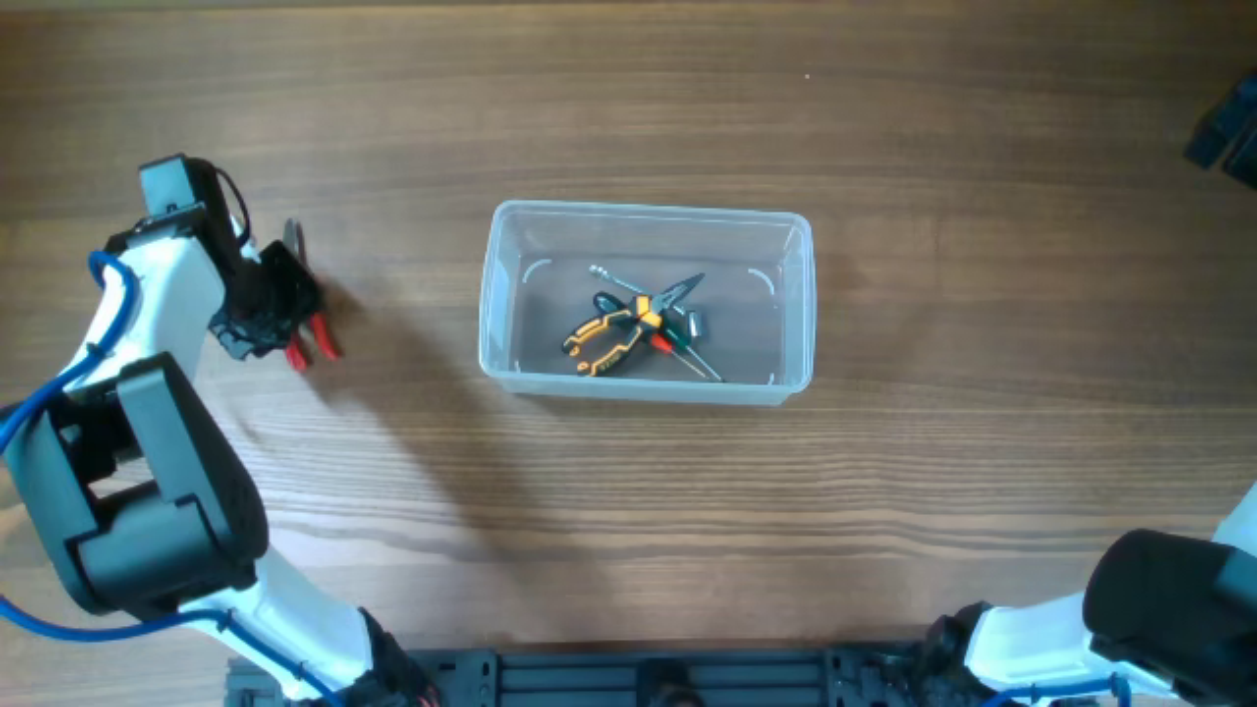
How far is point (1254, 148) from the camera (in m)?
0.579
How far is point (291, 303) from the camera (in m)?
0.818
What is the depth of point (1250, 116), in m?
0.592
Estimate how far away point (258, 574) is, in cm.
51.7
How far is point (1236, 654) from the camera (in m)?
0.446
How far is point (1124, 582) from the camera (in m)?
0.473
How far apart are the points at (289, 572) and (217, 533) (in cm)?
14.0
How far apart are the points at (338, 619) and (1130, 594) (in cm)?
51.7
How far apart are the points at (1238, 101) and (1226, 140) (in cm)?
2.6
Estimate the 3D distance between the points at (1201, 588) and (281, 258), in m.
0.739
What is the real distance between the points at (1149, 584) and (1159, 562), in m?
0.012
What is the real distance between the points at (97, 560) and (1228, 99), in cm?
73.9
